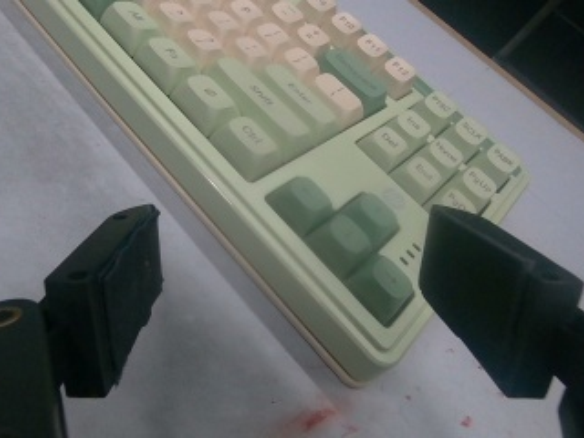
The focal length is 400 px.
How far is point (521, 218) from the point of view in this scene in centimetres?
24.9

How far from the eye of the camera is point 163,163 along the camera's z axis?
0.471 feet

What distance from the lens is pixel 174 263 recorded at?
13.0cm

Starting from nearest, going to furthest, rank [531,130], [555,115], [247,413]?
[247,413] → [531,130] → [555,115]

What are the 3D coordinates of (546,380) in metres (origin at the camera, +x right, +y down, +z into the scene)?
(0.045, 0.029, 0.075)

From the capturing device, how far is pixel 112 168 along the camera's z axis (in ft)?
0.462

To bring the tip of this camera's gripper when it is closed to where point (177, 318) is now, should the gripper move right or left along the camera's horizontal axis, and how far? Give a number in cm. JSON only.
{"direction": "left", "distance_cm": 3.5}

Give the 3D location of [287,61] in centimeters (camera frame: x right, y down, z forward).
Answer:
(-0.2, -7.0, 17.7)

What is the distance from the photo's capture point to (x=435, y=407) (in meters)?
0.144

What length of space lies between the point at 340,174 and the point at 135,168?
78mm

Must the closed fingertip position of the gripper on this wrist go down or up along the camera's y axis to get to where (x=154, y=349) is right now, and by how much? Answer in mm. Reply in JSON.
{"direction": "down", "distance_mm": 32}

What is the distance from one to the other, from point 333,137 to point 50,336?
0.133 metres

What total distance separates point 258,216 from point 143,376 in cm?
5.9

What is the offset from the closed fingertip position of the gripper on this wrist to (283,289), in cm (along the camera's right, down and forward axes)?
(-0.3, 1.7, 1.9)

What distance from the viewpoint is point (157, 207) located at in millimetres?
140

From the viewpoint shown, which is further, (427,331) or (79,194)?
(427,331)

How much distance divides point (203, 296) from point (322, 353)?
0.043m

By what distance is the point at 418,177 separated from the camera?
0.166 m

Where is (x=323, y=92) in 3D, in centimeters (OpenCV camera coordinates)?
(1.3, -5.5, 17.3)

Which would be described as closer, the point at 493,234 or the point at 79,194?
the point at 493,234

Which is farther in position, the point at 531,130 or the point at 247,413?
the point at 531,130

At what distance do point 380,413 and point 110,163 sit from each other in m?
0.129

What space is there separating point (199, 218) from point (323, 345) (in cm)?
6.2

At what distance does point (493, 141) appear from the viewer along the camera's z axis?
0.668 ft

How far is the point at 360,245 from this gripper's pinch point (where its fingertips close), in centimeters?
2.9

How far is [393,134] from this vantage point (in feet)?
0.574

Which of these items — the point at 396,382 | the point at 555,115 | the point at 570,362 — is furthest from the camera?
the point at 555,115
